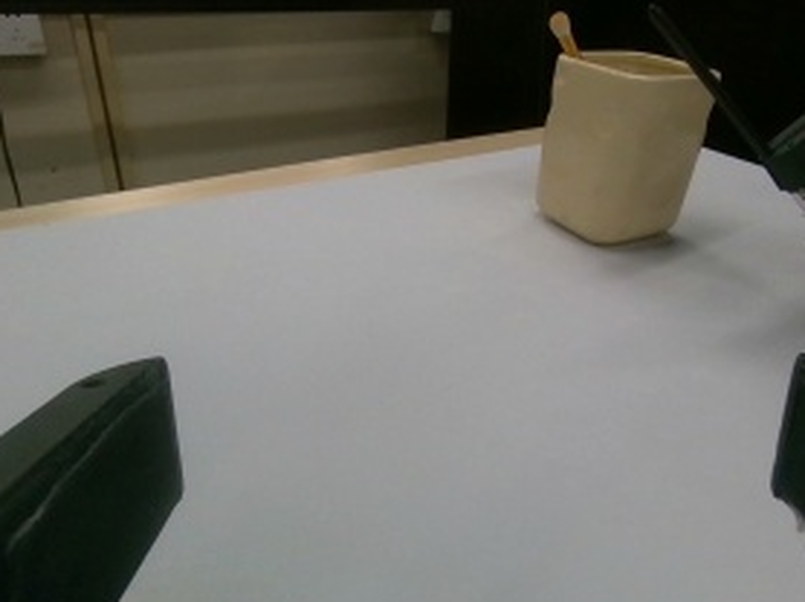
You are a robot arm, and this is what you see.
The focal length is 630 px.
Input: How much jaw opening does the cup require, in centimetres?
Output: 9.7
